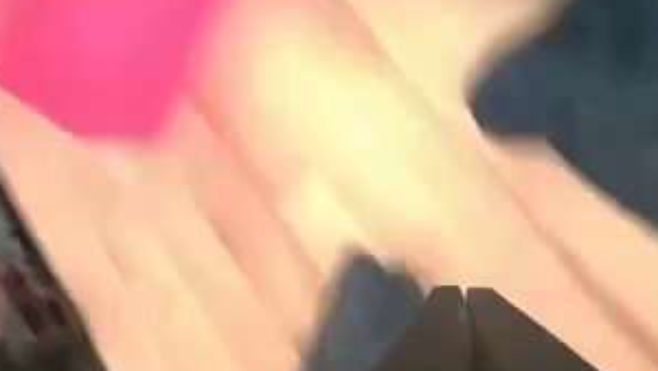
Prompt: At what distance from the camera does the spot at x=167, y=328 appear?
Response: 0.564 m.

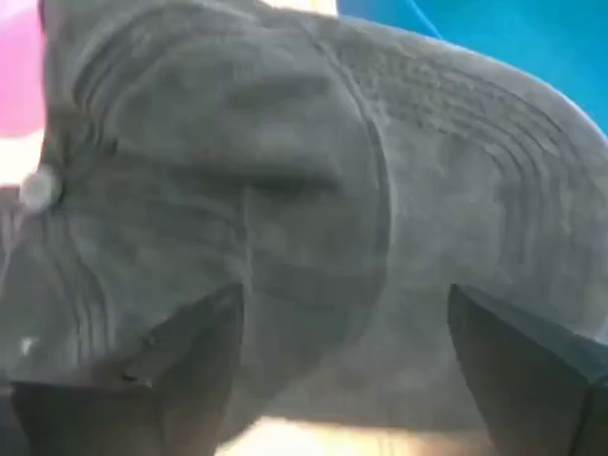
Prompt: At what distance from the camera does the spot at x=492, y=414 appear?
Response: 0.084 m.

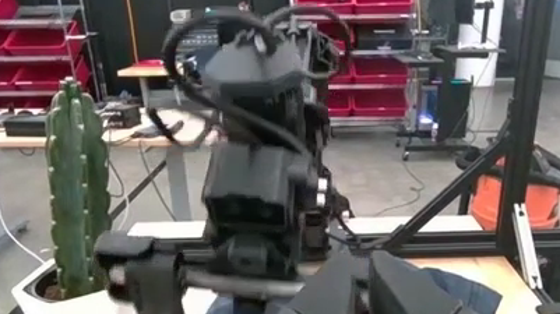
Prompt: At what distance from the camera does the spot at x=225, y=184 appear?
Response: 0.250 m.

